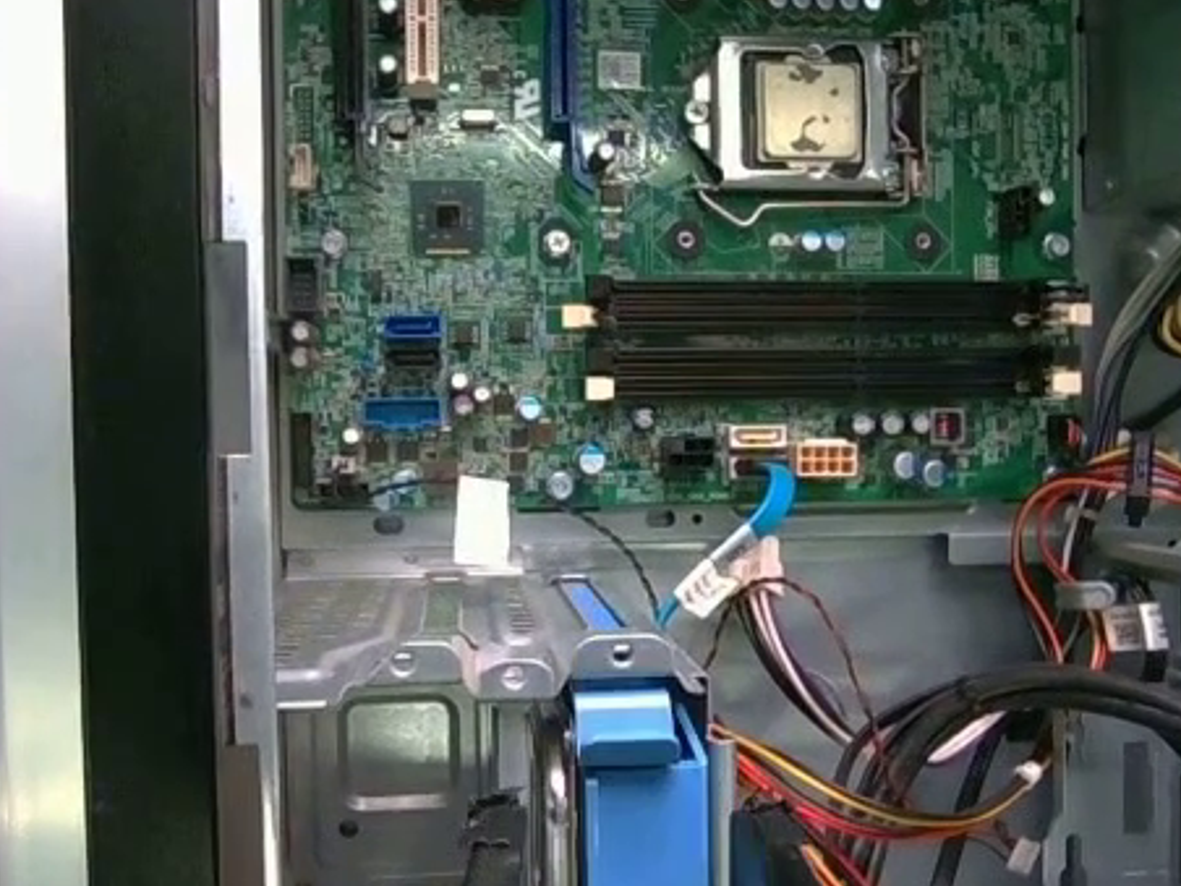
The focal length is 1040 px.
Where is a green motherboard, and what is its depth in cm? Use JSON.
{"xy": [675, 126], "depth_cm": 31.2}
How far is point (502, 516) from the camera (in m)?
0.259
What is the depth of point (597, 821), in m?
0.170
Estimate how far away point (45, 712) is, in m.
0.318
